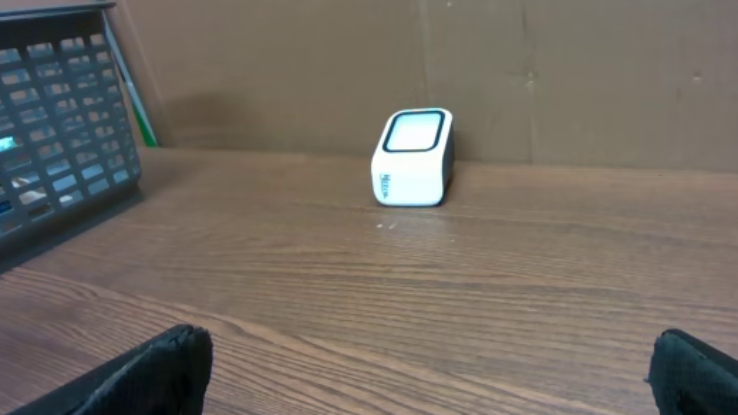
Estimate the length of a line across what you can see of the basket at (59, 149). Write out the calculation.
Physical span: about 26.0 cm
Edge pixels: (61, 7), (61, 218)
Span in pixels = 218 - 7 = 211 px
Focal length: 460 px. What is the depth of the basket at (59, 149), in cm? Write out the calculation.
Depth = focal length * physical span / span in pixels = 460 * 26.0 / 211 = 56.7 cm
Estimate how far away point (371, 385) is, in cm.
32.6
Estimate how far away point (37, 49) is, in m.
0.534
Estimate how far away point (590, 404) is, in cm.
29.1
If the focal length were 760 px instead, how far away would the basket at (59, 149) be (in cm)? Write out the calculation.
Depth = focal length * physical span / span in pixels = 760 * 26.0 / 211 = 93.6 cm
